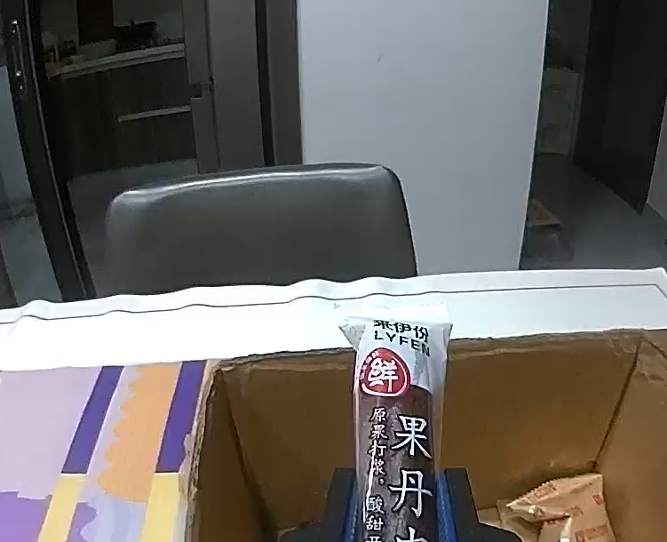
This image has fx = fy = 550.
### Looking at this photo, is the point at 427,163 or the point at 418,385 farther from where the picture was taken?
The point at 427,163.

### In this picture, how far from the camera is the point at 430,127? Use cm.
131 cm.

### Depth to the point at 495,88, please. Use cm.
126 cm.

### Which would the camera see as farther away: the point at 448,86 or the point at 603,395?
The point at 448,86.

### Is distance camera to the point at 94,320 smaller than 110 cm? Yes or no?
Yes.

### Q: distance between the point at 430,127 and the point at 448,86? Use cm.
11 cm.

